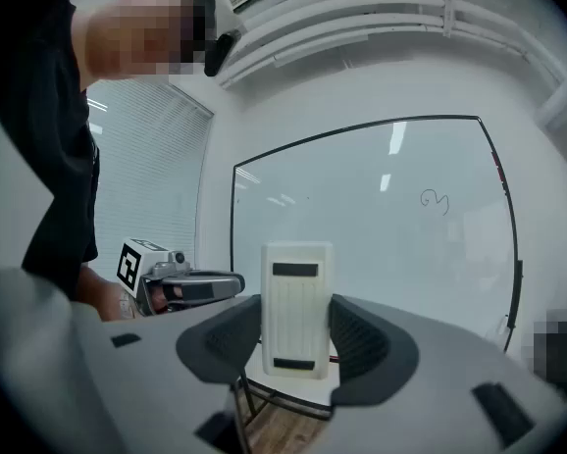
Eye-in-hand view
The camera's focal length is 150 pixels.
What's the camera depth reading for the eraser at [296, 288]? 9.8 centimetres.
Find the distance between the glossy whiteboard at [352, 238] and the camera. 47.5 centimetres.
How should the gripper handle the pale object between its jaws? Grip it firmly by its sides and keep it level.
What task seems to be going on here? A gripper is holding a pale rectangular object in front of a whiteboard, perhaps to wipe off the mark on it.
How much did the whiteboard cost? Can't tell from the photo.
